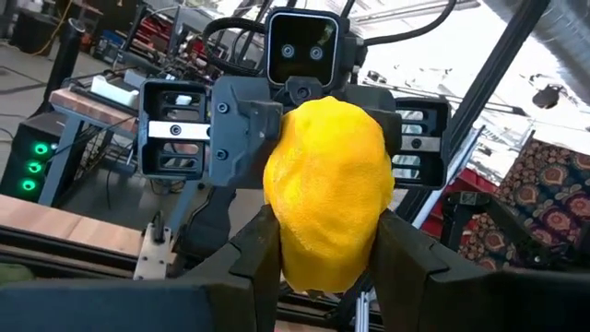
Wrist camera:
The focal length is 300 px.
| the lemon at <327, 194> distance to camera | 8.6 cm. |
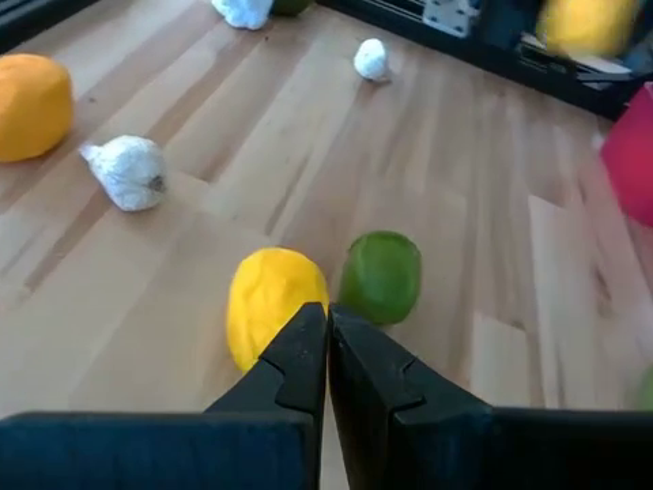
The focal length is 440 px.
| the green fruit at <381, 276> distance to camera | 22.4 cm. |
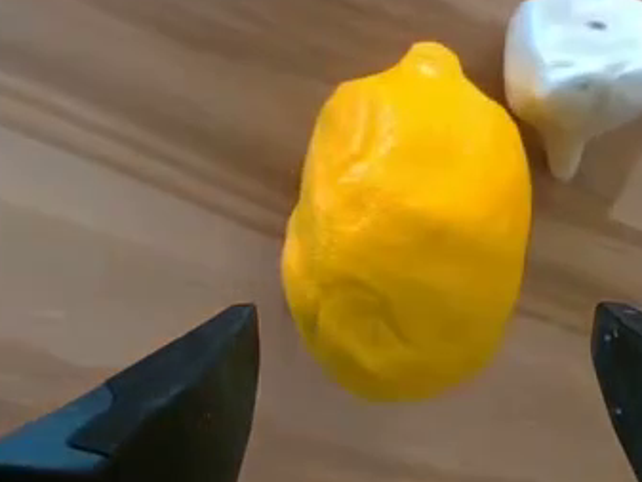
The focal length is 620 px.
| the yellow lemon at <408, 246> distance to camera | 10.2 cm. |
